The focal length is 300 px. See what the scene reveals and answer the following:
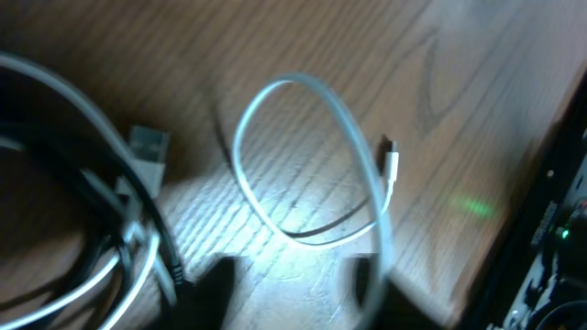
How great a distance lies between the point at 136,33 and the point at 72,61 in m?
0.023

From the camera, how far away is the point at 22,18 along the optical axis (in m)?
0.090

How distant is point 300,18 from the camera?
137 millimetres

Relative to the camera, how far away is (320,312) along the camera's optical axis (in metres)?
0.177

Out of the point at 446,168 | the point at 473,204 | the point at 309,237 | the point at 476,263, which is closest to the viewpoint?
the point at 309,237

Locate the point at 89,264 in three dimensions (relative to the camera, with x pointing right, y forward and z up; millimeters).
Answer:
(-76, 108, -36)

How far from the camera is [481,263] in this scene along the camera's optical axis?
10.62 inches

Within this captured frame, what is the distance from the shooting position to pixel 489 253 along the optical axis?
274 millimetres

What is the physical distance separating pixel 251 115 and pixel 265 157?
2.1cm

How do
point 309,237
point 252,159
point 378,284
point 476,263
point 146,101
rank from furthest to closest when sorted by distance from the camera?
point 476,263 → point 309,237 → point 252,159 → point 146,101 → point 378,284

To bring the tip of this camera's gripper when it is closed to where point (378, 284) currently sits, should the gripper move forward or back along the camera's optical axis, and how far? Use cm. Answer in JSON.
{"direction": "back", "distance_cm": 2.4}

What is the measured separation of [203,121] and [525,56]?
0.271m

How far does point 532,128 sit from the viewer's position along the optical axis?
27.6 centimetres

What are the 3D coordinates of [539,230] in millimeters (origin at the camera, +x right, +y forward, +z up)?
(224, 271, -60)

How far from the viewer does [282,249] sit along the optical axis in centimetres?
15.5

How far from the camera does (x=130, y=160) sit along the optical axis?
10.8 centimetres

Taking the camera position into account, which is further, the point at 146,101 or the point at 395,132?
the point at 395,132

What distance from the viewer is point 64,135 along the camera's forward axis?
0.323 feet

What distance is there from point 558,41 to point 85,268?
15.31 inches

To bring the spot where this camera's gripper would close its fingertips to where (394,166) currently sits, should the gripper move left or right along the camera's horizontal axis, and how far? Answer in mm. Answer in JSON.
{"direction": "right", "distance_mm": 60}

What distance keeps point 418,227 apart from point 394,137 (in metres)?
0.073

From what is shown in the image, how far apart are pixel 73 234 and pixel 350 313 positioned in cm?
16.0

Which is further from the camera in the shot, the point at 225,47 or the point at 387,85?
the point at 387,85

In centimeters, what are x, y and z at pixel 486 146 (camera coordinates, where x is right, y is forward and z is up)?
(15.4, 23.9, 1.6)

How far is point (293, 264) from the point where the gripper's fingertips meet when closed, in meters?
0.068

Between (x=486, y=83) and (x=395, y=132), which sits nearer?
(x=395, y=132)

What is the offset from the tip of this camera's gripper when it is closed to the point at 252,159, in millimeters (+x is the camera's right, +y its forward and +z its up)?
(-19, 42, 37)
